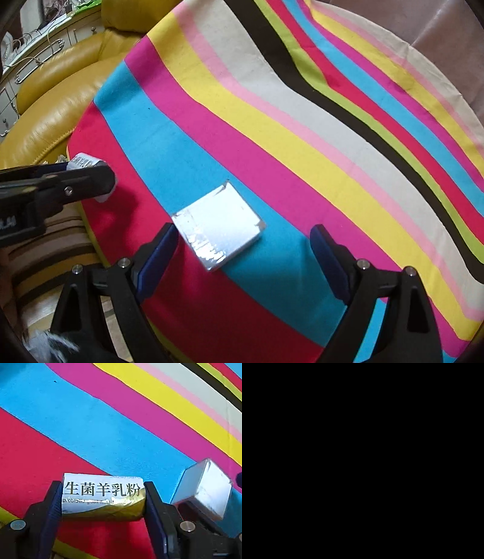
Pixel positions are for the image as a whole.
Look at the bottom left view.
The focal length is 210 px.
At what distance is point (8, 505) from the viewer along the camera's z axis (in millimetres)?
130

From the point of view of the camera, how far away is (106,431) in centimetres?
19.2

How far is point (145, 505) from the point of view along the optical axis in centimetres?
11.1

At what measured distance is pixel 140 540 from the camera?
157 millimetres

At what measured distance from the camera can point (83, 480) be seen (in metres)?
0.11

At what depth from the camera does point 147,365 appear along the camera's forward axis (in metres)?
0.26

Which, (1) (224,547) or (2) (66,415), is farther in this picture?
(2) (66,415)

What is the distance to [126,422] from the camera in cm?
20.7

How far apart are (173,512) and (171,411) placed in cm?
17.6

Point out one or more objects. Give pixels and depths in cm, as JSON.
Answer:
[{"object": "striped cushion", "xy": [105, 368], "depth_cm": 22.4}, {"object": "gold-and-white sachet", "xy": [102, 497], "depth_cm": 10.8}]

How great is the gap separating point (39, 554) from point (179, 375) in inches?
11.78

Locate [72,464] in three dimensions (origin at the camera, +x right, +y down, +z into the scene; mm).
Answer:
(-39, 4, 166)

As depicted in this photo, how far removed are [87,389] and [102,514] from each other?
0.14 m

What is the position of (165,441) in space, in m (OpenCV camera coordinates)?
(0.048, -0.021, 0.220)

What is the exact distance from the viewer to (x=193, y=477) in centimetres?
18.5

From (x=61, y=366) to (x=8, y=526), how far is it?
0.18 metres

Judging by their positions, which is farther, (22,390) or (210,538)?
(22,390)

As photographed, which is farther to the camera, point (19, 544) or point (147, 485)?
point (147, 485)
